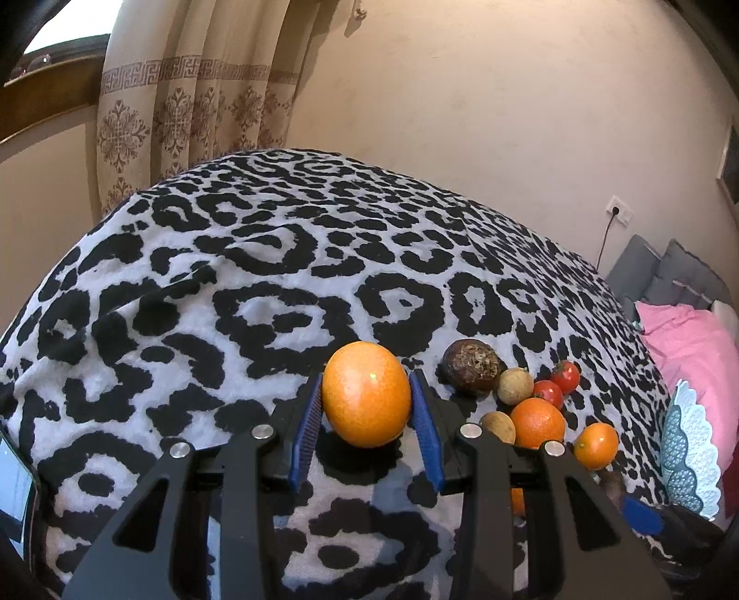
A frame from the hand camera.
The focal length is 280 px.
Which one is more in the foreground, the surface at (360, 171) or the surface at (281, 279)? The surface at (360, 171) and the surface at (281, 279) differ in depth, and the closer of them is the surface at (281, 279).
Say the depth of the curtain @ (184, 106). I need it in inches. The estimated depth of the curtain @ (184, 106) from the camera is 14.1 inches.
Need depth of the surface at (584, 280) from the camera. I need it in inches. From where the picture was taken, the surface at (584, 280) is about 15.4 inches away.
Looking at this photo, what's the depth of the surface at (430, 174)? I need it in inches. The photo places the surface at (430, 174) at a depth of 40.8 inches.
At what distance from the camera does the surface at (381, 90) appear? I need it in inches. The surface at (381, 90) appears at a camera distance of 34.0 inches.
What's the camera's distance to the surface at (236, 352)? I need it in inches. The distance from the camera to the surface at (236, 352) comes out to 5.6 inches.
